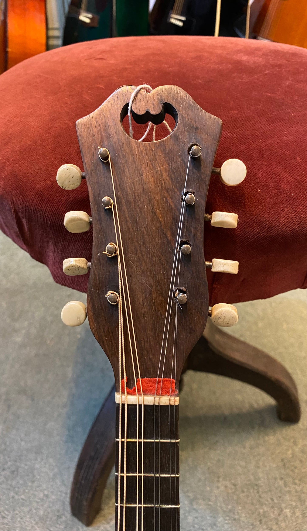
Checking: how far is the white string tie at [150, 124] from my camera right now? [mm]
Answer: 243mm
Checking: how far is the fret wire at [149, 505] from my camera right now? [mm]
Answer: 240mm
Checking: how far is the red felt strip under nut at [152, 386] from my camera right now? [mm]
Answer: 241mm
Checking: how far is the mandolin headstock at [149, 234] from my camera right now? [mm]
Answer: 234mm
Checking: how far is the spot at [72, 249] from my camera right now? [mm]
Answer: 251mm
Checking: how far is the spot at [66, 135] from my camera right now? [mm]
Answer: 249mm
